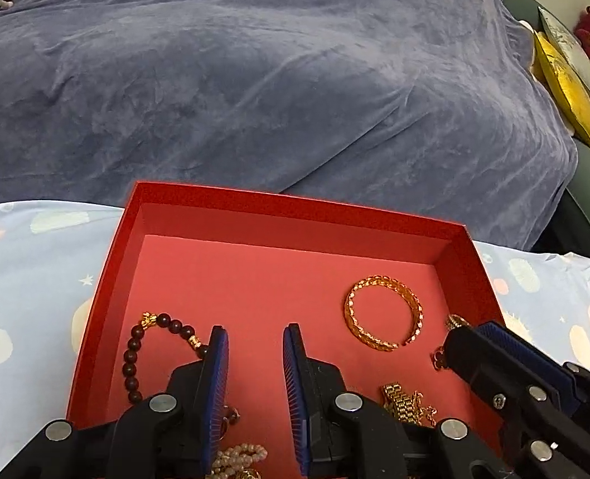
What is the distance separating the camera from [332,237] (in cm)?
24.5

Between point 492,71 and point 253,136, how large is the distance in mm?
832

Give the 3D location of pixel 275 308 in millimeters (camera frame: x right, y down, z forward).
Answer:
(-12, 44, 217)

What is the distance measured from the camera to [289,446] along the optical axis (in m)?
0.163

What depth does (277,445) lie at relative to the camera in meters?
0.162

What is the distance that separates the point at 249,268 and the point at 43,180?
2.072 ft

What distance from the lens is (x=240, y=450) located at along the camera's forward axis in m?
0.146

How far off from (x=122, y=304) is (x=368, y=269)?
0.174 m

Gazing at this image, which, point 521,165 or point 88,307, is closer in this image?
point 88,307

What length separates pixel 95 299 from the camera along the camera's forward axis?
139mm

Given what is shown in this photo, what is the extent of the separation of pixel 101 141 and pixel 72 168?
94 mm

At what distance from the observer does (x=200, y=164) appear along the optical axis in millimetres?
634

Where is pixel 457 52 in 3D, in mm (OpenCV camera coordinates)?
(511, -570, 863)

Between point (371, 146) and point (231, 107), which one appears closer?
point (231, 107)

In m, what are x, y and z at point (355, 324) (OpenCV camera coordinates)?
(0.039, 0.054, 0.214)

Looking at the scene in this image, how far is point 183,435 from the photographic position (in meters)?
0.068

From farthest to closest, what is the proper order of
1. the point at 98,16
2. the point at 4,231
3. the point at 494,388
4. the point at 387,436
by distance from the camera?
the point at 98,16 > the point at 4,231 > the point at 494,388 > the point at 387,436

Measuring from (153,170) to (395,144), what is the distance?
0.496 meters

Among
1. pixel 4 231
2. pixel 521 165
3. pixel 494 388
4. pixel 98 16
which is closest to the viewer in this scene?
pixel 494 388

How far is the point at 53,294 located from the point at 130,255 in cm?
6.0

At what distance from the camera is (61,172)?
1.929 ft

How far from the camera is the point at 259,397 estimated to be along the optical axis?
17.7cm

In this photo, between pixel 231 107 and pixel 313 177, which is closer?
pixel 231 107
